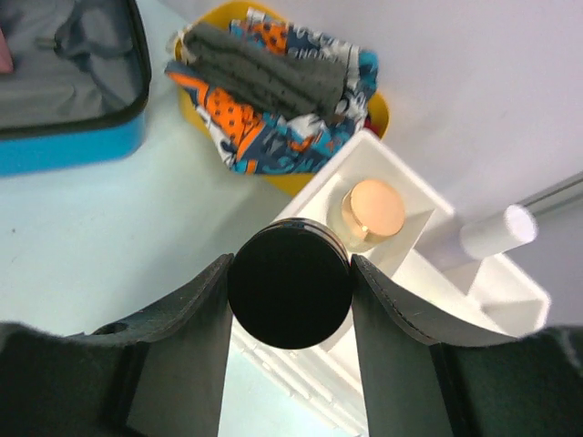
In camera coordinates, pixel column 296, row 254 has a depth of 12.6 centimeters.
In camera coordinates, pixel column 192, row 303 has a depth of 9.2 centimeters.
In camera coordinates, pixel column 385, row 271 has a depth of 30.5 centimeters.
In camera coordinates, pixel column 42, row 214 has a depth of 44.5 centimeters.
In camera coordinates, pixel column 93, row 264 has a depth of 44.3 centimeters.
